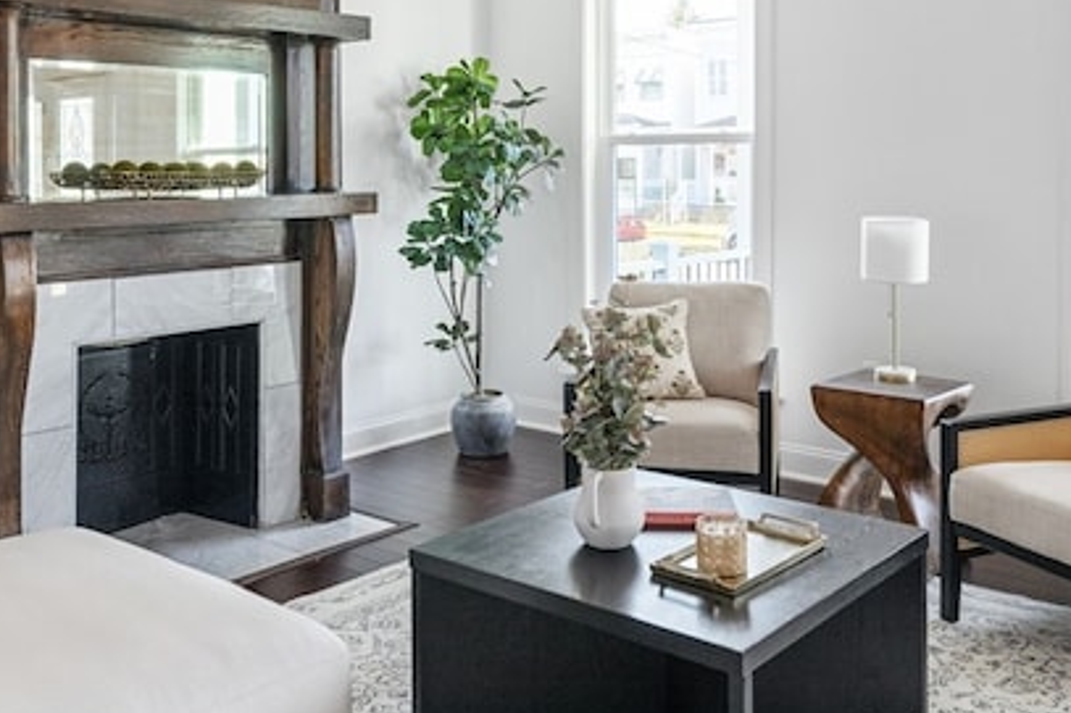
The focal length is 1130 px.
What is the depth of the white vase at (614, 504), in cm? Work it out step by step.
Edges: (609, 469), (609, 551)
Real size ≈ 18.1 cm
Size in pixels = 551 − 469 = 82 px
Distance from the camera = focal length × real size / size in pixels = 1130 × 18.1 / 82 = 249.4 cm
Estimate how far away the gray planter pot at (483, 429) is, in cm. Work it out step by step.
Edges: (483, 390), (483, 459)
Real size ≈ 31.2 cm
Size in pixels = 459 − 390 = 69 px
Distance from the camera = focal length × real size / size in pixels = 1130 × 31.2 / 69 = 511.0 cm
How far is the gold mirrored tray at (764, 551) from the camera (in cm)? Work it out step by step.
Edges: (662, 587), (814, 521)
Real size ≈ 35.7 cm
Size in pixels = √((814 − 662)² + (587 − 521)²) = 166 px
Distance from the camera = focal length × real size / size in pixels = 1130 × 35.7 / 166 = 243.0 cm
